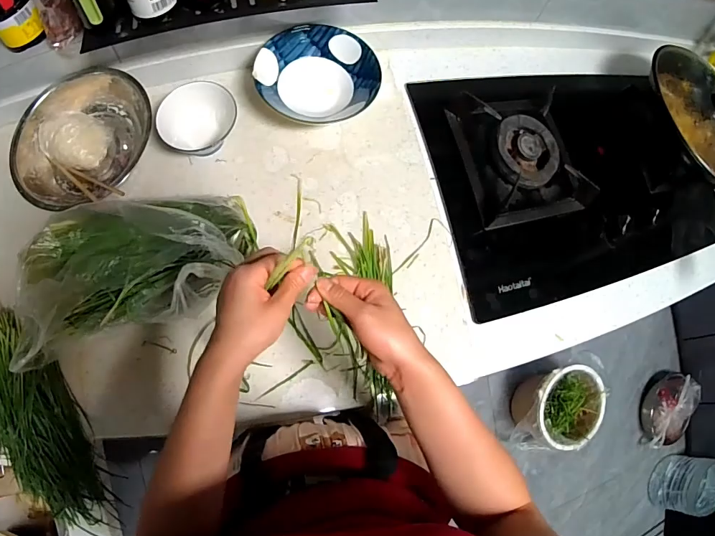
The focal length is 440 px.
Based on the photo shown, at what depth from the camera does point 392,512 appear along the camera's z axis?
39.5cm

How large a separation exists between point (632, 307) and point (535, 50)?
1.865 feet

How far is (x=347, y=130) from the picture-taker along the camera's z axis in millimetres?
727

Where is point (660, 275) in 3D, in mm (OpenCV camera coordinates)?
(628, 31, 750)

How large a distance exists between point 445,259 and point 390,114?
26.8 cm

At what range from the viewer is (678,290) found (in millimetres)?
758

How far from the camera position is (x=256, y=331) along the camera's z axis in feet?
1.232

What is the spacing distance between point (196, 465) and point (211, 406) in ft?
0.196

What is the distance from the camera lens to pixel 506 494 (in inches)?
14.96

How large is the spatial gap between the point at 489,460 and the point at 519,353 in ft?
1.023

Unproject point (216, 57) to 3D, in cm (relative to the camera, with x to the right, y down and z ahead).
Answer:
(-23.8, -36.8, 68.1)

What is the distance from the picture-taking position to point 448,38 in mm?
761

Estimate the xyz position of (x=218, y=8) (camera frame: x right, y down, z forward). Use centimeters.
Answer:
(-16.9, -33.6, 47.9)

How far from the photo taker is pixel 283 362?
620 mm

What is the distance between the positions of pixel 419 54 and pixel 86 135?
24.50 inches

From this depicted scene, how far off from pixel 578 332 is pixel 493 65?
1.734ft

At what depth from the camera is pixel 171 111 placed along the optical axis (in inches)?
24.56

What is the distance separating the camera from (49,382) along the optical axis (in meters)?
0.552
